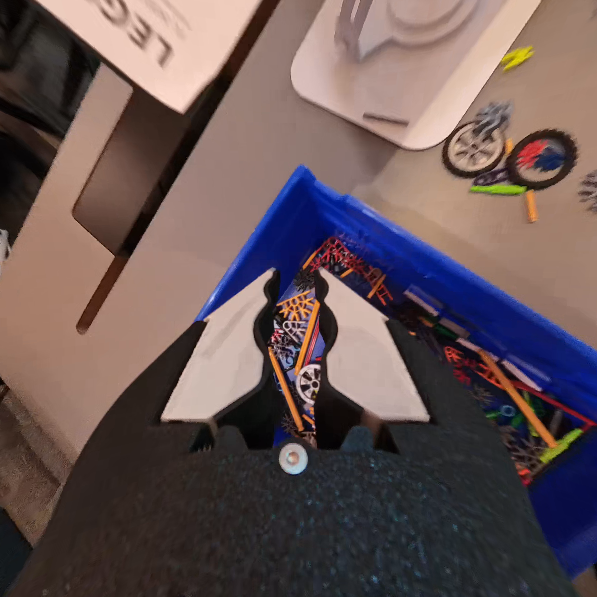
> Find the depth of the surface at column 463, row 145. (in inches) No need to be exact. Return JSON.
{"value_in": 8}
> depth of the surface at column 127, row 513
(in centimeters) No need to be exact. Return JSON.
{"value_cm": 4}
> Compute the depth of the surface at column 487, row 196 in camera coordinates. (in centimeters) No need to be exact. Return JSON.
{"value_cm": 21}
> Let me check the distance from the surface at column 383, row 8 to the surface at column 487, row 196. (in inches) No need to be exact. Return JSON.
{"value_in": 7}
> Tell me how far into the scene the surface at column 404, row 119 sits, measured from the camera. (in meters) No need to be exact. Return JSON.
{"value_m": 0.22}
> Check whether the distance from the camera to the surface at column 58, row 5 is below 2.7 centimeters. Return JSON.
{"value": false}
